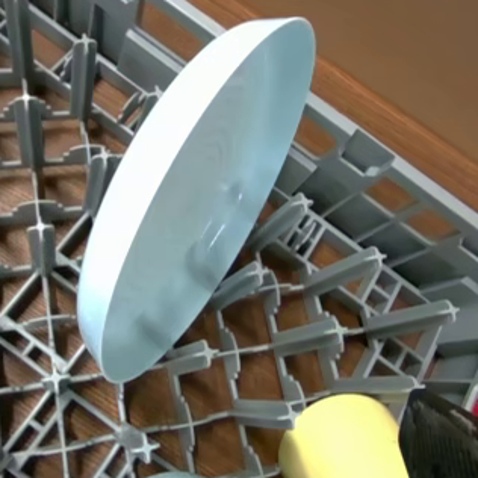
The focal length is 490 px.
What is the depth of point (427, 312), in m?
0.292
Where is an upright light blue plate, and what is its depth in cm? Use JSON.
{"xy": [197, 195], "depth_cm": 27.8}
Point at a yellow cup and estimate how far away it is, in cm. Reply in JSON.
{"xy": [357, 453], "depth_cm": 24.7}
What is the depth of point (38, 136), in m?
0.301
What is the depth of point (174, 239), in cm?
27.5
